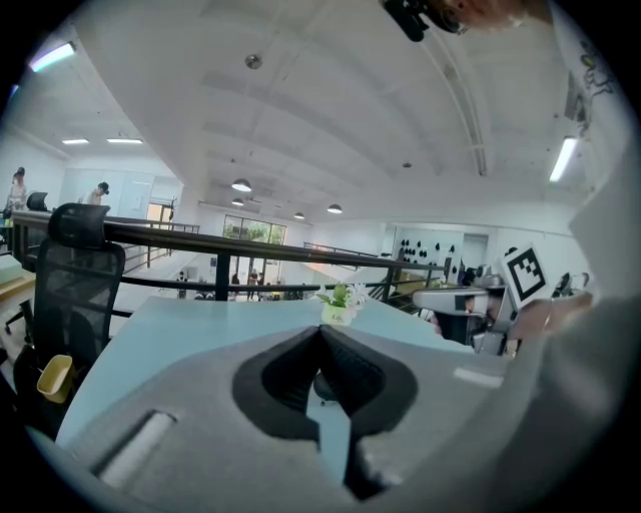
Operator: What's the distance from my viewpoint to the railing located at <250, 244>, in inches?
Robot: About 26.1 in.
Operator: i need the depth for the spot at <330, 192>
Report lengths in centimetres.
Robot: About 578.1 cm.
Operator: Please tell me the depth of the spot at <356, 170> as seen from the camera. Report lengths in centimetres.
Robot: About 441.1 cm.
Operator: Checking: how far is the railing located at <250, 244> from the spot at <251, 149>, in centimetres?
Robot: About 430.5 cm.
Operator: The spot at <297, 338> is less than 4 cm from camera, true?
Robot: No.
